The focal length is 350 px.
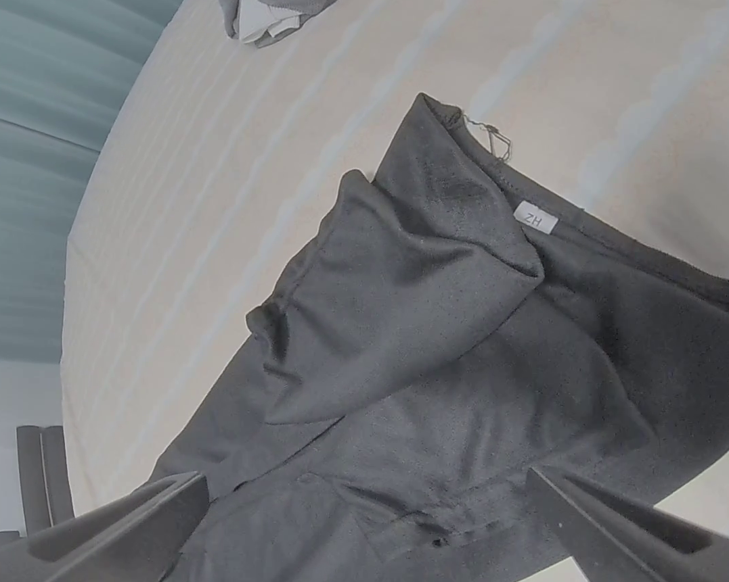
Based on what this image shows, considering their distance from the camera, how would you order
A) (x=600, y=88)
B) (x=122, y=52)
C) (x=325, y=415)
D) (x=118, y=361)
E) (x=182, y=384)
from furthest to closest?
(x=122, y=52) → (x=118, y=361) → (x=182, y=384) → (x=325, y=415) → (x=600, y=88)

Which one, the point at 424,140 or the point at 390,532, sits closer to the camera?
the point at 390,532

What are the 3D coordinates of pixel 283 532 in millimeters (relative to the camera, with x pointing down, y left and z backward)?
(166, 55, -208)

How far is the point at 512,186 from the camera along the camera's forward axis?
16.1cm

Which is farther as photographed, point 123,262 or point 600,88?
point 123,262

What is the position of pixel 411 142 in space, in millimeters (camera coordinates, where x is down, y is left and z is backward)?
(-86, -27, -193)

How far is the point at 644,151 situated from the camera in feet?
0.41

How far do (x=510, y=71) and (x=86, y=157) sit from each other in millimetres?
1761

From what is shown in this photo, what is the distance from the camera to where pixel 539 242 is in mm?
143

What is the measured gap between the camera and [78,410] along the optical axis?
662mm

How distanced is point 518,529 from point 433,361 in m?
0.09

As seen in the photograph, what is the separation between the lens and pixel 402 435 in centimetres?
16.3

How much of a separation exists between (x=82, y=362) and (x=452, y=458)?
874mm

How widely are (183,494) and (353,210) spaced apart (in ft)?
0.57

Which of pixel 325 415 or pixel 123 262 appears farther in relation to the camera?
pixel 123 262

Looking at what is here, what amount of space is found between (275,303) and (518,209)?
16.9 centimetres

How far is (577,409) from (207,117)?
492 mm

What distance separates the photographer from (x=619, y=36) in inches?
5.29

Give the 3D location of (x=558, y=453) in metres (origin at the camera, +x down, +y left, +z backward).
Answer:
(0.064, -0.077, -0.120)

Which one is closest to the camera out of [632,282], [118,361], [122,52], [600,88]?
[632,282]

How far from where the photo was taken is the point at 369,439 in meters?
0.17

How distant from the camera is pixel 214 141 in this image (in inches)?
14.85

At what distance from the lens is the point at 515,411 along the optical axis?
0.13 metres
